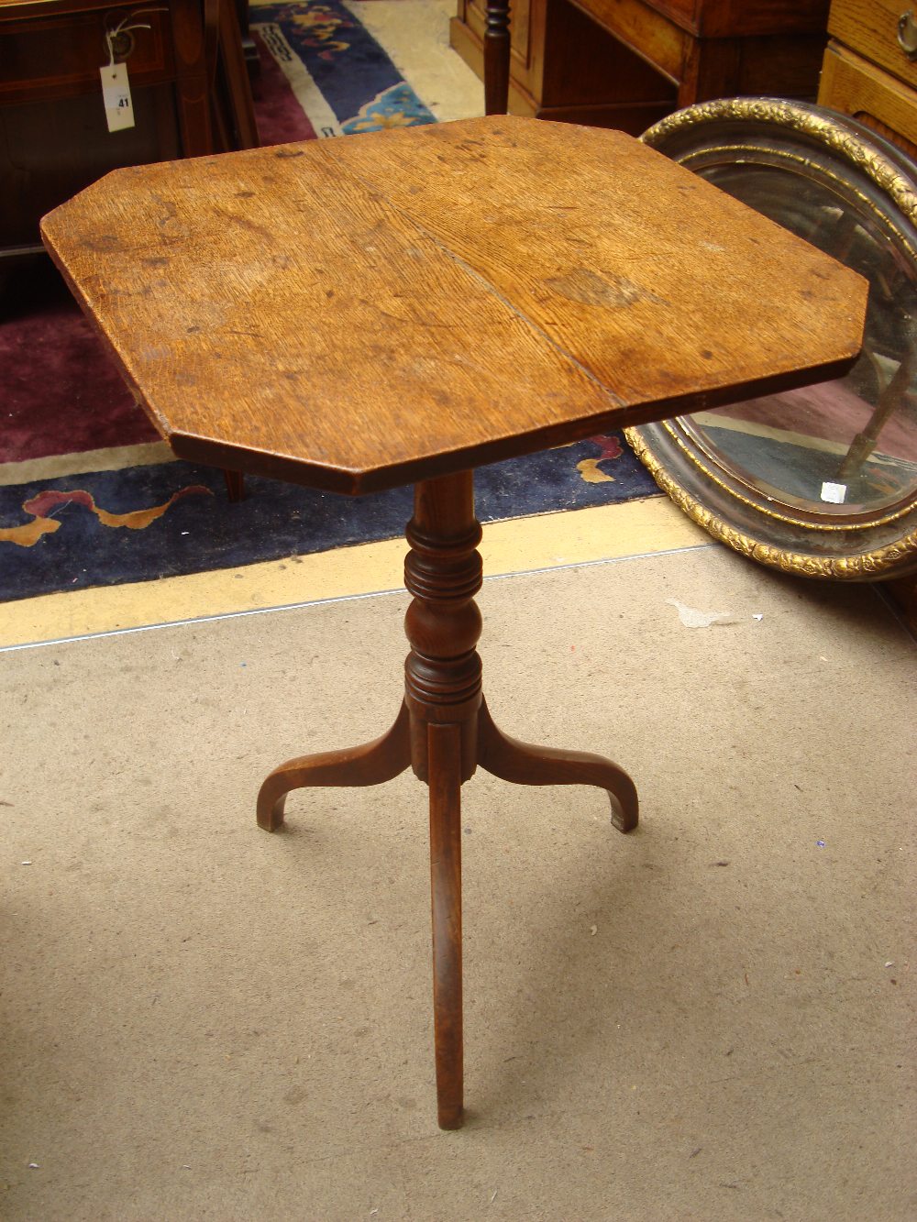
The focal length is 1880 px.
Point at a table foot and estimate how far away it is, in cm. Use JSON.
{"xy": [556, 769], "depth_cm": 215.6}
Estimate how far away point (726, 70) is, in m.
2.693
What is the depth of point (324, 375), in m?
1.619
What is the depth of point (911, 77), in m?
2.307
